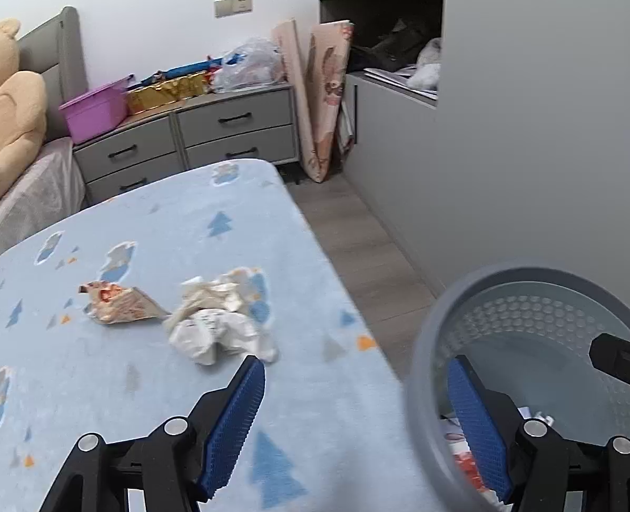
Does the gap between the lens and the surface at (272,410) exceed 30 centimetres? no
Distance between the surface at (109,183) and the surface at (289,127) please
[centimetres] 78.3 centimetres
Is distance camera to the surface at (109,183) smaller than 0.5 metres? no
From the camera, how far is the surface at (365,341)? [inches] 9.7 inches
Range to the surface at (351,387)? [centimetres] 21.6 centimetres
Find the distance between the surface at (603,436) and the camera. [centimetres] 19.6 centimetres
